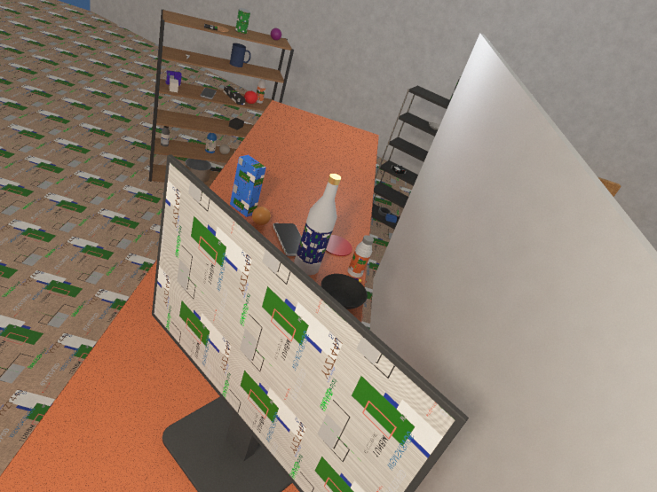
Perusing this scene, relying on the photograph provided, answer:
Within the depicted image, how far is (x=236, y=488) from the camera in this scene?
833mm

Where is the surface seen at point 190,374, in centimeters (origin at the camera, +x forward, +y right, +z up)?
(100.2, -28.5, -26.6)

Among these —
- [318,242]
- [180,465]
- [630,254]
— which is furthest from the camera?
[318,242]

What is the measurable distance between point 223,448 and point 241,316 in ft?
1.02

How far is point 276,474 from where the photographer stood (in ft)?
2.86

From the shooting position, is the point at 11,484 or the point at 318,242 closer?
the point at 11,484

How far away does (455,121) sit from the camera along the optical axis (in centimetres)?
206.9

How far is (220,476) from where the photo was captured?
0.84 meters

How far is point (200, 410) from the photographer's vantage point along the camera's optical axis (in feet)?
3.06

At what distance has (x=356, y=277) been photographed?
1423 mm

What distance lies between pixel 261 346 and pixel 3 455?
1.41m

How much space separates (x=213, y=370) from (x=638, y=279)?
68.5cm

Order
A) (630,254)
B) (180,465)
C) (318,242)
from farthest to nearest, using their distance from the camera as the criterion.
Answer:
(318,242) → (180,465) → (630,254)

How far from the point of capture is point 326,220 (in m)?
1.26

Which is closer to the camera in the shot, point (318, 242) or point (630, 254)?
point (630, 254)

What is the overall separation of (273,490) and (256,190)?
2.866ft

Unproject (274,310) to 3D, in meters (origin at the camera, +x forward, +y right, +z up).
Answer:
(0.671, -0.074, -0.090)

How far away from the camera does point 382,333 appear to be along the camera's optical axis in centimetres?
223.4

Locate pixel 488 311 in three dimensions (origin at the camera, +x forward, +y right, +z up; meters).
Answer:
(1.161, 0.387, -0.159)

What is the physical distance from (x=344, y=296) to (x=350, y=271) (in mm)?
113

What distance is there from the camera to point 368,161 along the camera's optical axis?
6.942 ft

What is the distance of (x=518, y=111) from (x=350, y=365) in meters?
1.07
